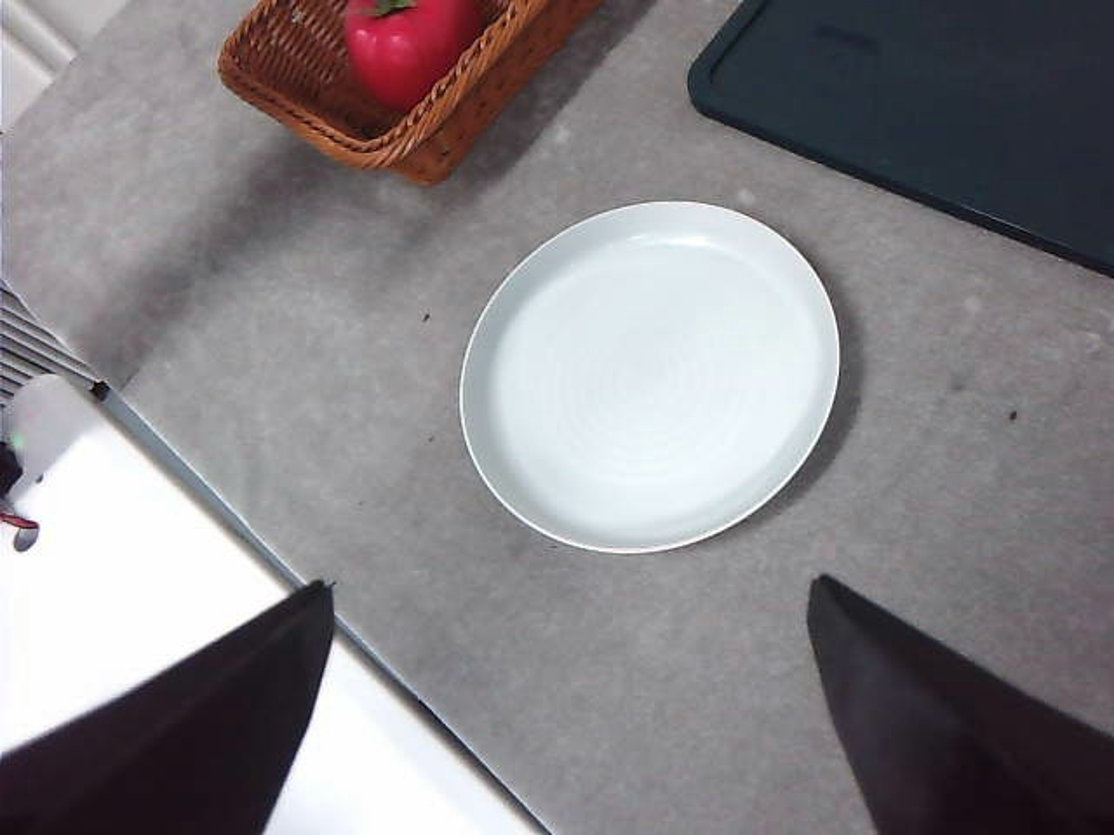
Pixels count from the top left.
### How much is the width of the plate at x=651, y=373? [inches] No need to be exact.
7

